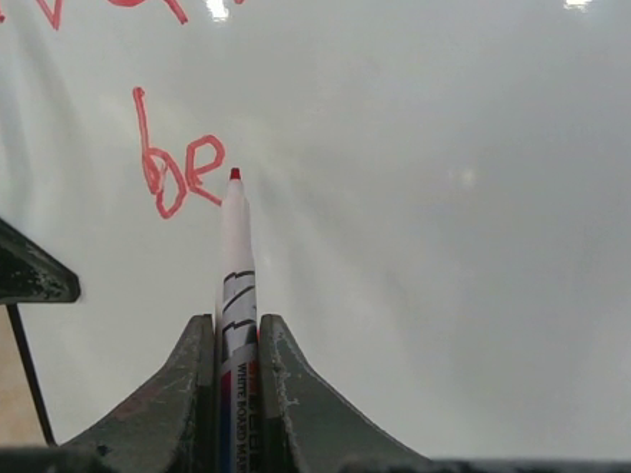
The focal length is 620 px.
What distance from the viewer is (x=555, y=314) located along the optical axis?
0.681 ft

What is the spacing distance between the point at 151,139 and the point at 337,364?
0.357 ft

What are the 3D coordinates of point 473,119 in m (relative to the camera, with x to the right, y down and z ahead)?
(0.044, -0.033, 0.178)

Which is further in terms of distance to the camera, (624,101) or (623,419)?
(623,419)

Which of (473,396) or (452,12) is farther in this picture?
(473,396)

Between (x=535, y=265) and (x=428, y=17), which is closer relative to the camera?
(x=428, y=17)

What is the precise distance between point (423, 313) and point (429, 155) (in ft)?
0.195

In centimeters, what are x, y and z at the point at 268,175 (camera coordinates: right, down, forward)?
(-1.6, -2.0, 20.0)

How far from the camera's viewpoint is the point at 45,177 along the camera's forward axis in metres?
0.220

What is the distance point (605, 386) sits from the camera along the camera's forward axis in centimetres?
22.0

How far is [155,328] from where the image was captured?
248mm

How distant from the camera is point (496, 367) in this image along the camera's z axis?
0.736ft

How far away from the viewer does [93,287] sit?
24.3 centimetres

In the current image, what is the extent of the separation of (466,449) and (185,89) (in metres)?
0.175

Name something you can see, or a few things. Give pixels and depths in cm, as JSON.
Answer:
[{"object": "red whiteboard marker", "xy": [233, 254], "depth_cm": 15.3}]

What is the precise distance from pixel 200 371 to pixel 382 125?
0.107m

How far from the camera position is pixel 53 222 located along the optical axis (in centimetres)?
23.0

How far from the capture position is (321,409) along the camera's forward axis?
0.289 ft
